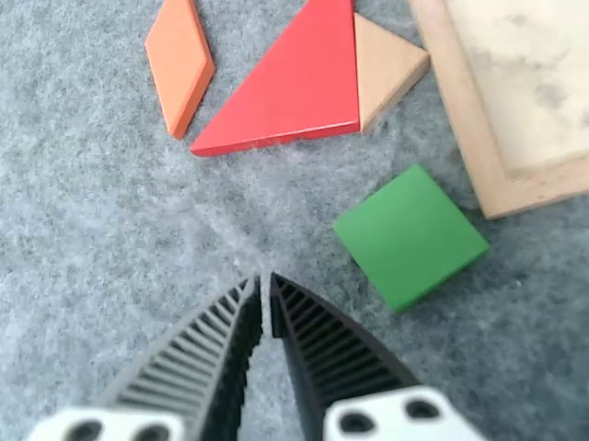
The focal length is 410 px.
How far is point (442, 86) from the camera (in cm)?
12.9
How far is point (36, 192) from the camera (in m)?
0.193
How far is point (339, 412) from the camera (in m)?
0.072
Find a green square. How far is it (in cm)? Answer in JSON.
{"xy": [411, 235], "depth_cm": 12.6}
